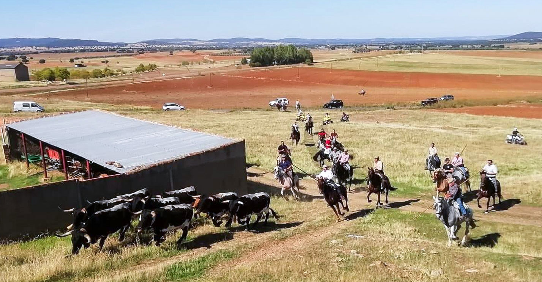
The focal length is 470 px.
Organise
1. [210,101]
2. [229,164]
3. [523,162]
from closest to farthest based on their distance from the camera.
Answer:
[229,164] → [523,162] → [210,101]

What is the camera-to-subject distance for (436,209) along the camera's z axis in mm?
13125

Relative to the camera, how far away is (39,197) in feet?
43.7

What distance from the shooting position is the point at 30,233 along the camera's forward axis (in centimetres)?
1328

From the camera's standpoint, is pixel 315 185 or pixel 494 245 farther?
pixel 315 185

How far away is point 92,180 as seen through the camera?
14047 mm

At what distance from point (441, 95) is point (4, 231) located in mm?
66645

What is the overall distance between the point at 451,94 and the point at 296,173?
53.1 meters

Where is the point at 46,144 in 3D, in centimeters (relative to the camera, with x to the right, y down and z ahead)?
(-1056, 19, 2189)

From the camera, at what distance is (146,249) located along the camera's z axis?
1202 centimetres

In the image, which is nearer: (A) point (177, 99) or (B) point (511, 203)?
(B) point (511, 203)

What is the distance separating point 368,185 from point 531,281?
8.05 meters

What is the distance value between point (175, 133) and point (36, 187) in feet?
30.8

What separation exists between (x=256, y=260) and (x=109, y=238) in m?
4.29

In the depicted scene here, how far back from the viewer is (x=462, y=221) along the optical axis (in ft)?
45.5

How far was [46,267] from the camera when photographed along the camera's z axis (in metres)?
10.4

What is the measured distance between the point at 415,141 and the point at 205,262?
24.4 metres

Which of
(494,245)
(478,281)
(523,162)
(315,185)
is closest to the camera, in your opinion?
(478,281)

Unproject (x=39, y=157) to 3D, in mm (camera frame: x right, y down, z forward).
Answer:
(-12463, 870, 25078)

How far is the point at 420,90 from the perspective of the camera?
7819 cm

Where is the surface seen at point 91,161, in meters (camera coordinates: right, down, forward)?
(-6.60, 0.76, 17.14)

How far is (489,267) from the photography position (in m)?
11.3
